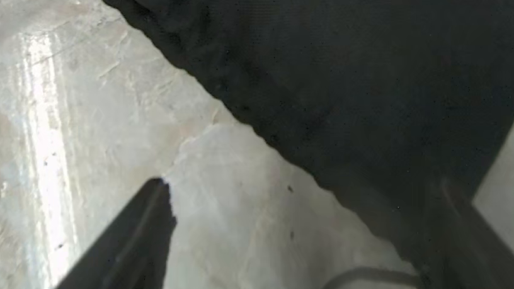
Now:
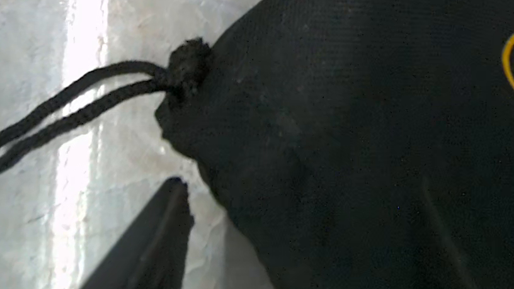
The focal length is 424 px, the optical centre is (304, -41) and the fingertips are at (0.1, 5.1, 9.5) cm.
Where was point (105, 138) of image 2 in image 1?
[35, 2]
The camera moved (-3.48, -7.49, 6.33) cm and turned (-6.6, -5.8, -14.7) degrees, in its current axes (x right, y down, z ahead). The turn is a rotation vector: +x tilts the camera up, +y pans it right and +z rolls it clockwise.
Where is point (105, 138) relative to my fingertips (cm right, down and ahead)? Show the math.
Match in image 1: (35, 2)
Lens distortion: small
Corrected for the turn = (35, 2) rotated by (6.6, 5.8, 14.7) degrees = (95, -108)
Parallax in y = -108 - 138 = -246 px
Pixels from centre = -108 - (-41) = -67 px
Depth = (focal length * move down - pixels from centre * move ahead) / parallax = (424 * (-7.49) - (-67) * 6.33) / (-246) = (-3175.76 - (-424.11)) / (-246) = -2751.65 / (-246) = 11.2 cm
Right of the camera ~ -5.2 cm
Down from the camera ~ 4.4 cm
From the fingertips = (right, down, depth) - fingertips = (-5.2, 4.4, 11.2) - (0.1, 5.1, 9.5) = (-5.3, -0.7, 1.7) cm
Would the fingertips close on that exact spot? no
